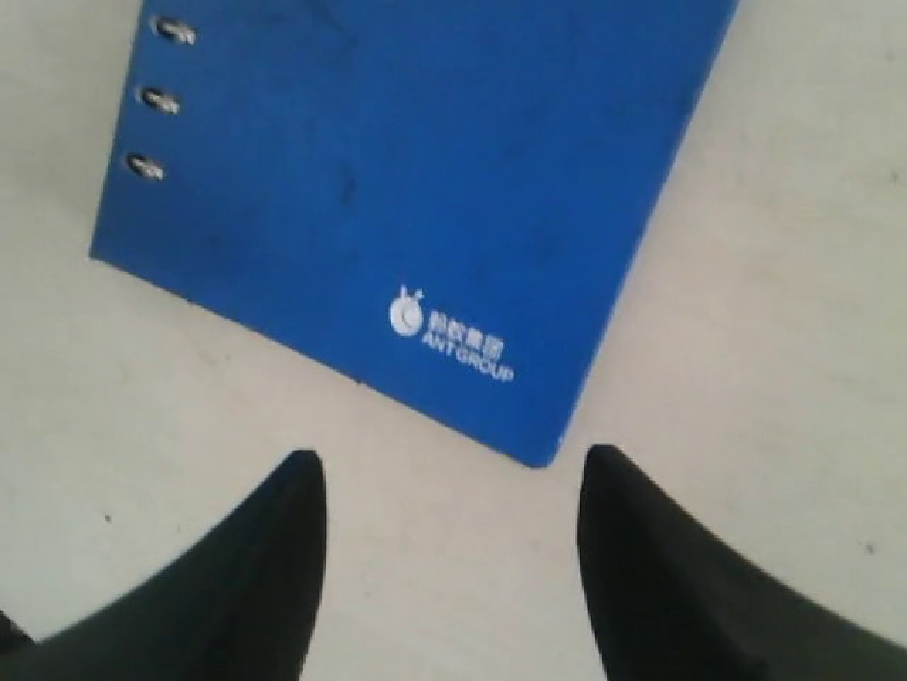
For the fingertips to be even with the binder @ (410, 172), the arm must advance 8.0 centimetres.
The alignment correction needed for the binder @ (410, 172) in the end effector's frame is 0.9 centimetres to the left and 4.2 centimetres up.
